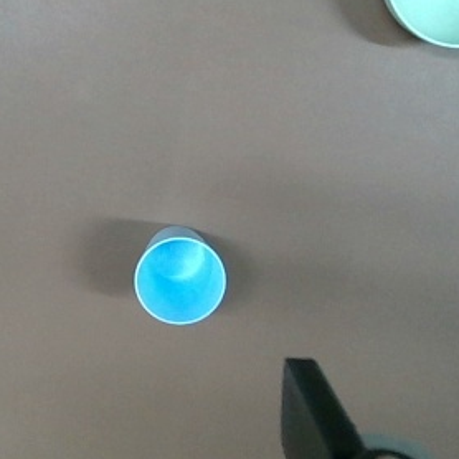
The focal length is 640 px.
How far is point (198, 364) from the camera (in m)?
0.64
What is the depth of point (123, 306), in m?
0.63
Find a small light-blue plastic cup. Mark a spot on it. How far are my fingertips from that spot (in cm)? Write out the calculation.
Where the fingertips would meet: at (95, 392), depth: about 16.4 cm
Small light-blue plastic cup: at (180, 281), depth: about 60.7 cm
Ahead = object depth - fingertip depth = 60.7 - 16.4 = 44.3 cm
Right of the fingertips: about 5.3 cm
Down from the fingertips: about 6.2 cm
Total distance = sqrt(ahead^2 + right^2 + down^2) = sqrt(44.3^2 + 5.3^2 + 6.2^2) = 45.0 cm
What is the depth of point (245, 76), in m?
0.60
